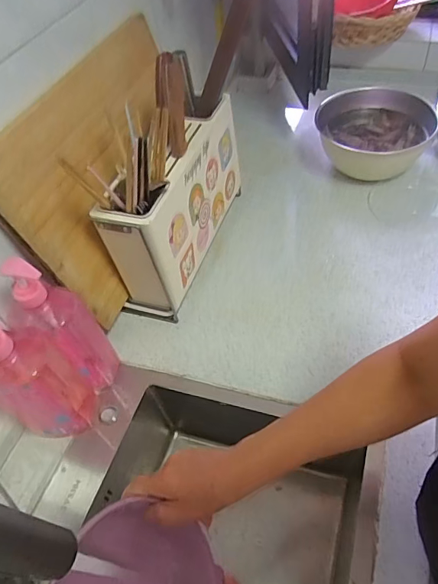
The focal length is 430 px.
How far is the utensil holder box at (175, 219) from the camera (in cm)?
77.9
